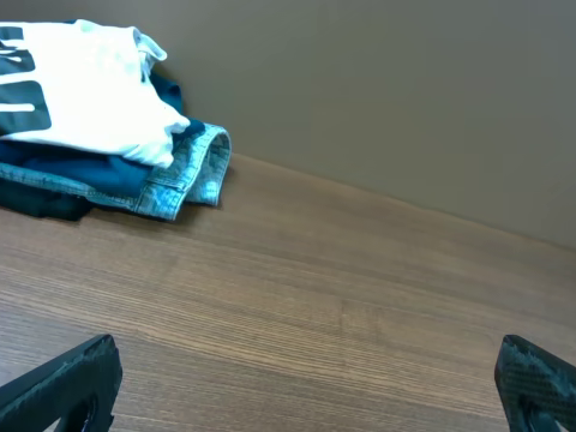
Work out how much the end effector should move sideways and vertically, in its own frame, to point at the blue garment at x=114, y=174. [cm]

The gripper should go 18.5 cm to the left and 5.2 cm down.

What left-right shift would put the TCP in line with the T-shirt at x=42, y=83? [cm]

It comes to 24.8 cm to the left.

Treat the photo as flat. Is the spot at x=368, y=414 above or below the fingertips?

In the photo, the spot at x=368, y=414 is below the fingertips.

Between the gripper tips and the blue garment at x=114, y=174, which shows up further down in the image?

The gripper tips are further down in the image.

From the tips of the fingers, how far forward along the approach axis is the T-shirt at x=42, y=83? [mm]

Around 302 mm forward.

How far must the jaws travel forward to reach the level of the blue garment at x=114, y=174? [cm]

Approximately 27.2 cm.

